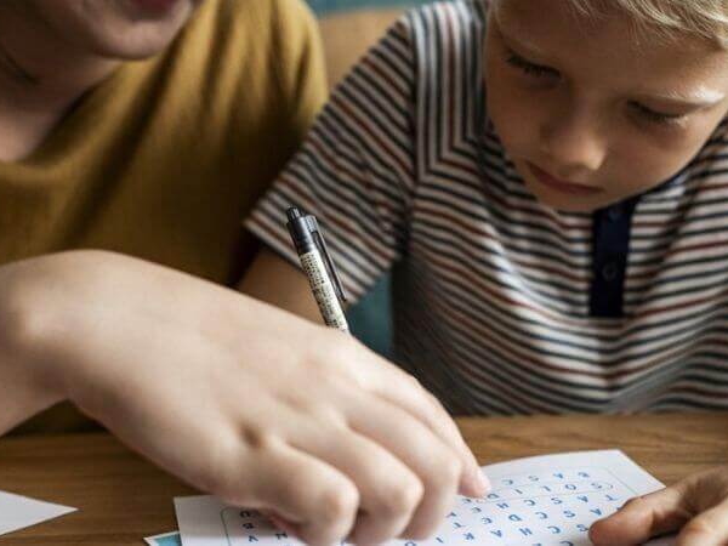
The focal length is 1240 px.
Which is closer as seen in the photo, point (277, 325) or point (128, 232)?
point (277, 325)

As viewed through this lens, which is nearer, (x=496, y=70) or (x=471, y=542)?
(x=471, y=542)

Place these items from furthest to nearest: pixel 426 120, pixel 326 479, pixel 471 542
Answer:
pixel 426 120, pixel 471 542, pixel 326 479

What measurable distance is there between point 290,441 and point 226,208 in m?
0.63

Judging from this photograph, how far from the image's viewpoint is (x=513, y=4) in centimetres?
83

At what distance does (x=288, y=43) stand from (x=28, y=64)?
0.81ft

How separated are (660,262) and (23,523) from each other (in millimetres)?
563

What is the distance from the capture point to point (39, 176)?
1.02m

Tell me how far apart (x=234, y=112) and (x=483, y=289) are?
28 centimetres

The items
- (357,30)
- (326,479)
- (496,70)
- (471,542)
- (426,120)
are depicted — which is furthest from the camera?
(357,30)

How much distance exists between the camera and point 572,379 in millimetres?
1054

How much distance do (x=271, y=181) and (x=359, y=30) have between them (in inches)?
26.9

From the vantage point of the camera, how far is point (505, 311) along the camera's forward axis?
1.05m

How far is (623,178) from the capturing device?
0.90m

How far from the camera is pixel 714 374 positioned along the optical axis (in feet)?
3.57

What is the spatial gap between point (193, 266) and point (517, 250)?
282 mm

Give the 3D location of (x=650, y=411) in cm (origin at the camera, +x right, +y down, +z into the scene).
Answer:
(26, 12, 112)

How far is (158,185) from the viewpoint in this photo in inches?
42.6

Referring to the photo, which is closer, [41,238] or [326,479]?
[326,479]

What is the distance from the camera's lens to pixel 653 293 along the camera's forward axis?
1025 millimetres

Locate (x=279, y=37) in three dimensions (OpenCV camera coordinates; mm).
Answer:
(-79, -221, 1159)

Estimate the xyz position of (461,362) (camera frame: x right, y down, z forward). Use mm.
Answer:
(88, 80, 1120)

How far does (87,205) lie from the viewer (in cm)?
107
